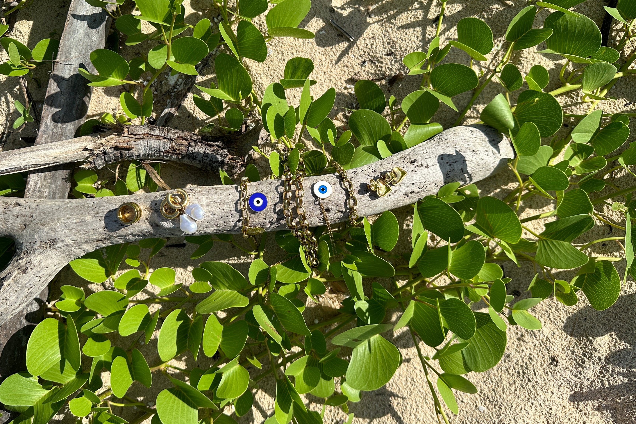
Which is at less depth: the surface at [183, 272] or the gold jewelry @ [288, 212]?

The gold jewelry @ [288, 212].

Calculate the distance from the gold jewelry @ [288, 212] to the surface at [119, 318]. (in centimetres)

Around 17.2cm.

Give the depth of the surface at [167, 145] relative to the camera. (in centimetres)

Around 45.5cm.

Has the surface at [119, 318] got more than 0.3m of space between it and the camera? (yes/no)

Yes.

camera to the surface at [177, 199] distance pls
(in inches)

Around 15.9in.

